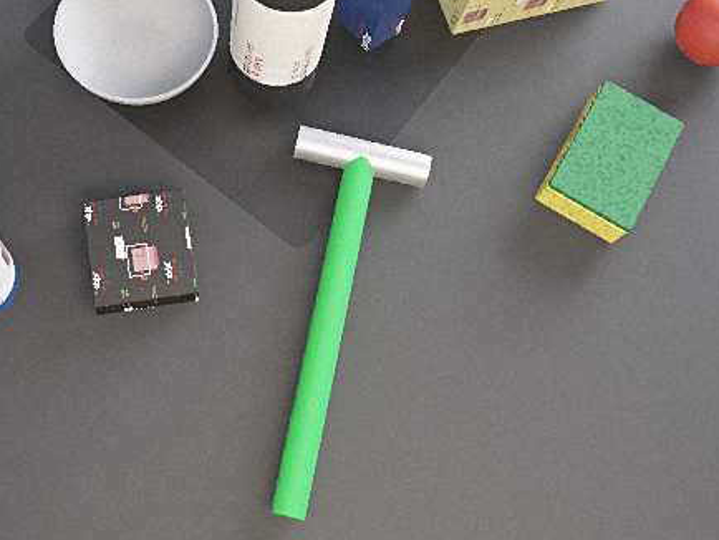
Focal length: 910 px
Compute the depth of the sponge near (610, 163) in camera coordinates. Report lengths in centimetres. No need to be exact.
77 centimetres.

Give the depth of the box near (139, 252) relative to the camera. Report lengths in centimetres. No need to be exact.
69 centimetres.

Of the two, the point at (509, 154) and the point at (260, 525), which one is farther back?
The point at (509, 154).

